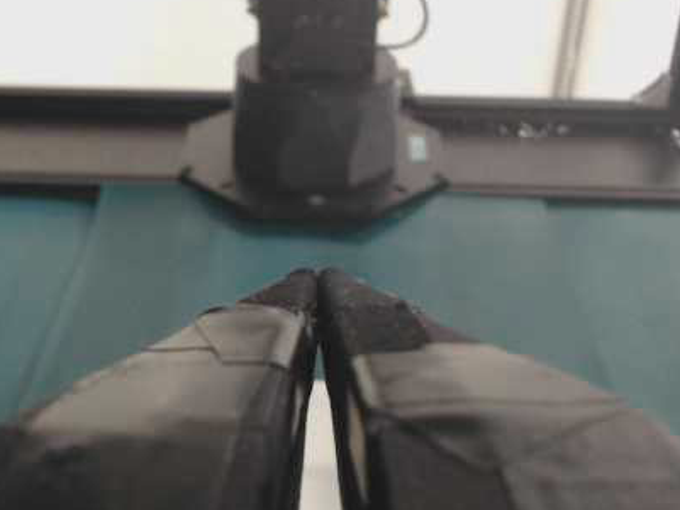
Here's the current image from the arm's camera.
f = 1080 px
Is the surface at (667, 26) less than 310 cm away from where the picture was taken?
yes
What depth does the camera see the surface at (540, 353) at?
approx. 61.3 cm
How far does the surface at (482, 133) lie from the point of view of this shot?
approx. 87.1 cm
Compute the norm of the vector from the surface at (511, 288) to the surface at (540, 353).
approx. 6.6 cm
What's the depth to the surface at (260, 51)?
approx. 73.7 cm
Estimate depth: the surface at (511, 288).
approx. 66.8 cm
